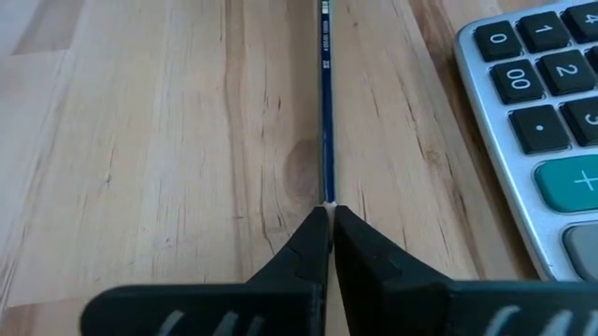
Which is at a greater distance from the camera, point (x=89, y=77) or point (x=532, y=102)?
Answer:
point (x=89, y=77)
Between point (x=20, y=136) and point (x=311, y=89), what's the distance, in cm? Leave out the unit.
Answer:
13.4
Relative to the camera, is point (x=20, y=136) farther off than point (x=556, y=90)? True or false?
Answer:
true
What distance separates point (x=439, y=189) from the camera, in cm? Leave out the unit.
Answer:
11.9
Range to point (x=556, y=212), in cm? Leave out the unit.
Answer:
9.2
